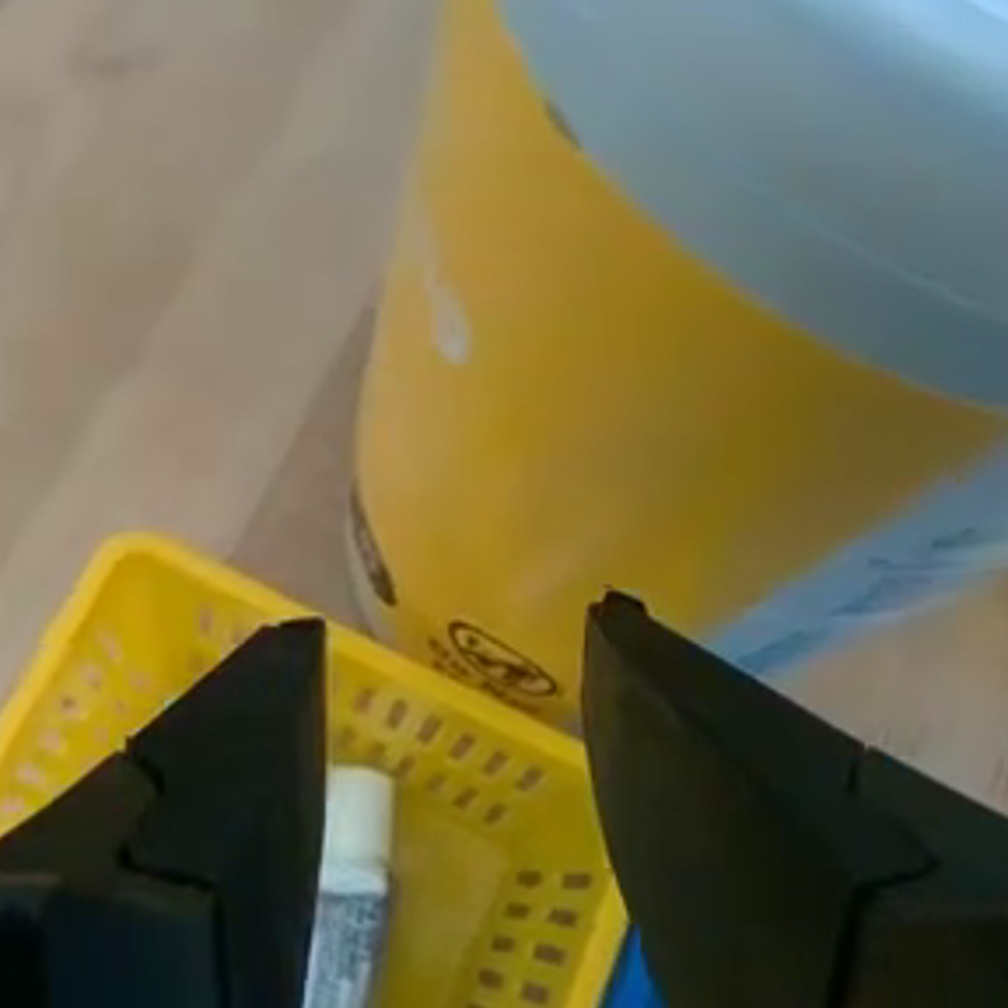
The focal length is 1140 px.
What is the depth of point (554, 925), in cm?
20.8
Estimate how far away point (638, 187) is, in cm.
9.4
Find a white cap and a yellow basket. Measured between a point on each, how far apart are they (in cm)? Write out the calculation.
White cap: at (358, 789), depth ≈ 23.4 cm
Yellow basket: at (509, 929), depth ≈ 22.7 cm
Offset in the image plane ≈ 4.0 cm
Depth offset = 23.4 - 22.7 = 0.7 cm
Distance = sqrt(offset in the image plane^2 + depth offset^2) = sqrt(4.0^2 + 0.7^2) = 4.1 cm
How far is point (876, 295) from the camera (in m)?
0.09
